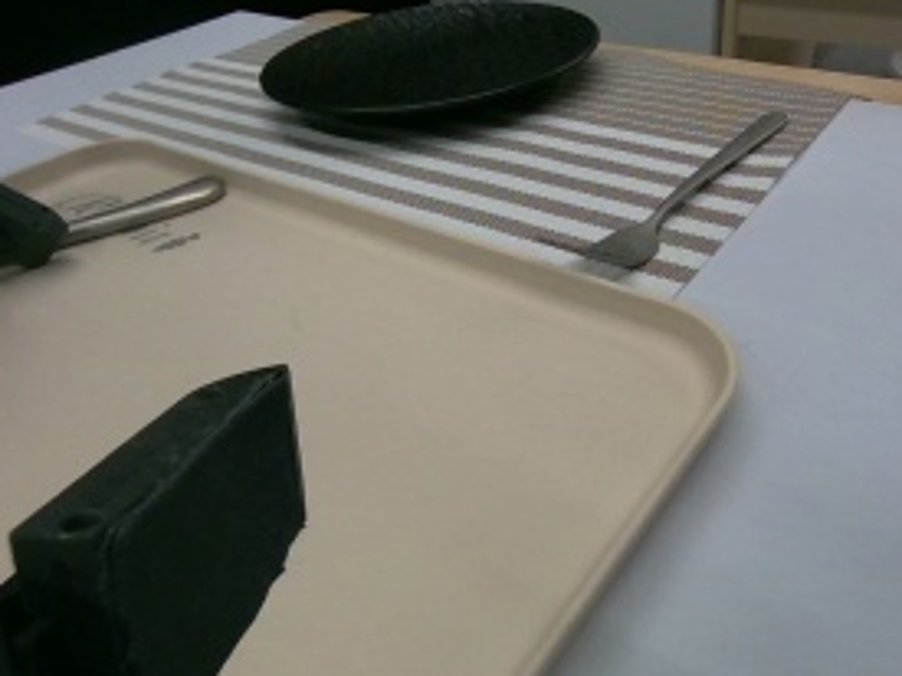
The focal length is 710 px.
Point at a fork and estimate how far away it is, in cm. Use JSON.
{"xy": [628, 247], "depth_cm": 28.0}
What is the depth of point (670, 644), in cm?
15.6
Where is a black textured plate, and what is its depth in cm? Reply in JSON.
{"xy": [428, 57], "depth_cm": 46.5}
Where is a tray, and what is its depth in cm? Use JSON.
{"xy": [513, 385], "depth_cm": 22.3}
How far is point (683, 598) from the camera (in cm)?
16.4
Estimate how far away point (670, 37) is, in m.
1.460
